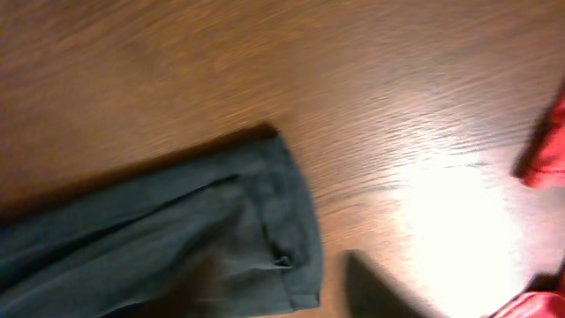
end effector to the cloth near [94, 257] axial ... 10.2 cm
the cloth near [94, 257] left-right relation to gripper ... left
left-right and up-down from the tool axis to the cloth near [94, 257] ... 15.0 cm to the left, 9.7 cm down
